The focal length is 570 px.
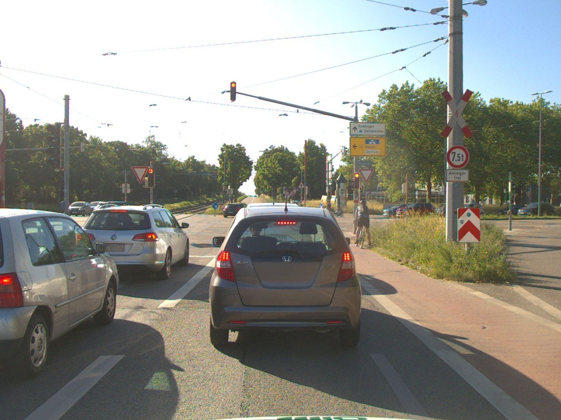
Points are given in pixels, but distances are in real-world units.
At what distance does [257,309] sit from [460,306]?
14.5 ft

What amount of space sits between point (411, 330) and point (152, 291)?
5.05 m

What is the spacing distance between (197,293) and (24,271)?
4.98 m

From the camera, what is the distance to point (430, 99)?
75.0 meters

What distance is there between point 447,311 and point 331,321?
3.42 metres

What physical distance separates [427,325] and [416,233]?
36.3 feet

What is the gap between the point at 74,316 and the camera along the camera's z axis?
5.88 metres

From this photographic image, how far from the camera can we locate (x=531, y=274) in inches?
522

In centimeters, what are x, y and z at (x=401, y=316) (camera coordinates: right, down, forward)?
(174, 146, 813)

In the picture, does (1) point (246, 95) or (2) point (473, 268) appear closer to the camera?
(2) point (473, 268)

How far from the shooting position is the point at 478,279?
12.2m

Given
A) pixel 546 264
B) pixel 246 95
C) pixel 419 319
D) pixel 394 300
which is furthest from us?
pixel 246 95

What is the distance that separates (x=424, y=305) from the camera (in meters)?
8.96

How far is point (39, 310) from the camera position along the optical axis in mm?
5078

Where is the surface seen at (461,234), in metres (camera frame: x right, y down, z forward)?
(4.15, 0.54, 12.88)

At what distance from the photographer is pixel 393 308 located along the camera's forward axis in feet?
28.7

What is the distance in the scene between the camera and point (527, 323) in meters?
7.66

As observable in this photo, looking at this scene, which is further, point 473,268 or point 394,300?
point 473,268

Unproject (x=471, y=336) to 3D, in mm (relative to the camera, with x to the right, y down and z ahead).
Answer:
(2316, 1467, 6828)

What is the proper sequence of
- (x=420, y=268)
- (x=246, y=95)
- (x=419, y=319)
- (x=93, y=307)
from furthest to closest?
1. (x=246, y=95)
2. (x=420, y=268)
3. (x=419, y=319)
4. (x=93, y=307)

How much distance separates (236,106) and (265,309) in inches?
711

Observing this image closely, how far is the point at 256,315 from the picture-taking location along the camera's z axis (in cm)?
580

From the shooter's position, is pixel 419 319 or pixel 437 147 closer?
pixel 419 319
